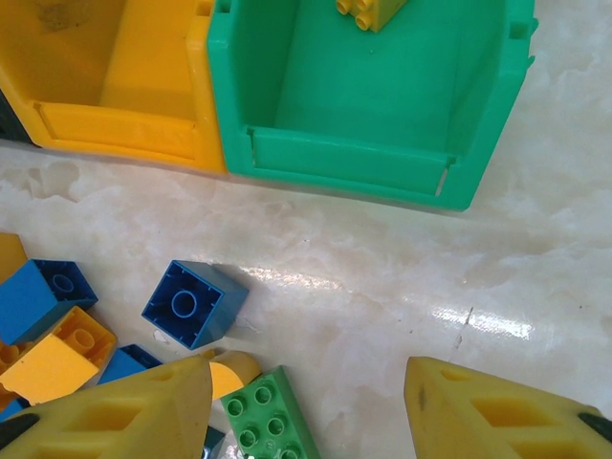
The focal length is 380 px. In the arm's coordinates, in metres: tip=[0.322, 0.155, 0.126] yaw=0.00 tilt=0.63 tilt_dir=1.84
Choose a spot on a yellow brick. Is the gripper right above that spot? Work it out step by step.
Yellow brick: at (71, 354)
Going straight down, the gripper lands at: (346, 330)
Offset right in the image: about -0.140 m
Offset up in the image: about -0.012 m
Image right, in the arm's axes = (cos(yaw), sin(yaw)) = (cos(0.00), sin(0.00)) = (1.000, 0.000)
Image up, in the arm's axes = (-sin(yaw), cos(yaw)) = (0.000, 1.000)
Move = offset right * image right + offset up * image up = -0.140 * (1.000, 0.000) + (-0.012) * (0.000, 1.000) = (-0.140, -0.012) m
Goal = tip + move = (0.322, 0.155) + (-0.140, -0.012) = (0.182, 0.143) m
Distance to move = sqrt((-0.140)^2 + (-0.012)^2) = 0.141 m
Lined up (within 0.02 m)? 0.141 >= 0.02, so no
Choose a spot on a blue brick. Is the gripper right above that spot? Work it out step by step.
Blue brick: at (196, 301)
Going straight down, the gripper lands at: (346, 330)
Offset right in the image: about -0.067 m
Offset up in the image: about 0.016 m
Image right, in the arm's axes = (cos(yaw), sin(yaw)) = (cos(0.00), sin(0.00)) = (1.000, 0.000)
Image up, in the arm's axes = (-sin(yaw), cos(yaw)) = (0.000, 1.000)
Move = offset right * image right + offset up * image up = -0.067 * (1.000, 0.000) + 0.016 * (0.000, 1.000) = (-0.067, 0.016) m
Goal = tip + move = (0.322, 0.155) + (-0.067, 0.016) = (0.255, 0.171) m
Distance to move = sqrt((-0.067)^2 + 0.016^2) = 0.069 m
Lined up (within 0.02 m)? 0.069 >= 0.02, so no
